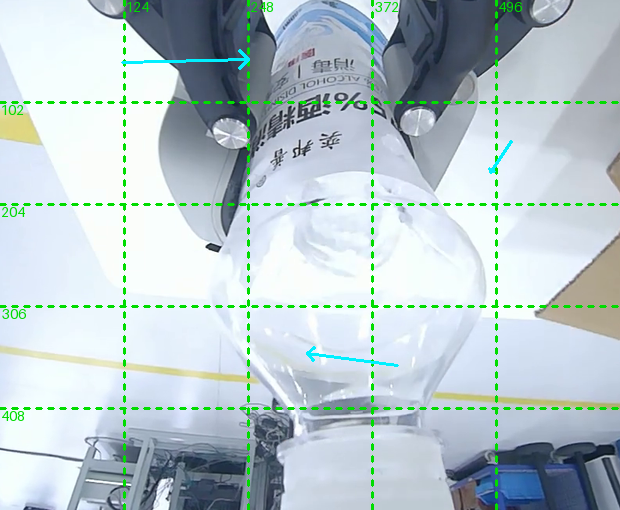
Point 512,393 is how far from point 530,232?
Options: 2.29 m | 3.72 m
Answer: 2.29 m
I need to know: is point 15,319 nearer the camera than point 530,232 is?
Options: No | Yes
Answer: No
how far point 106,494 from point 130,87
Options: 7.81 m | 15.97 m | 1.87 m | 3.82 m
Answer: 3.82 m
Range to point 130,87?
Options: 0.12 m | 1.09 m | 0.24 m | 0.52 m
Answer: 0.24 m
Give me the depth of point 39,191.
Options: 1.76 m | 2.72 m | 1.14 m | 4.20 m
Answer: 1.14 m
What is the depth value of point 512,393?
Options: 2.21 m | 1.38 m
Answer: 2.21 m
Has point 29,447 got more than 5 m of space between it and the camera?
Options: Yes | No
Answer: No
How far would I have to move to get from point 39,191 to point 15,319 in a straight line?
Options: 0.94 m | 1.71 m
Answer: 0.94 m
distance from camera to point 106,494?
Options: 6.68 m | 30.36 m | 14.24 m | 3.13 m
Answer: 3.13 m
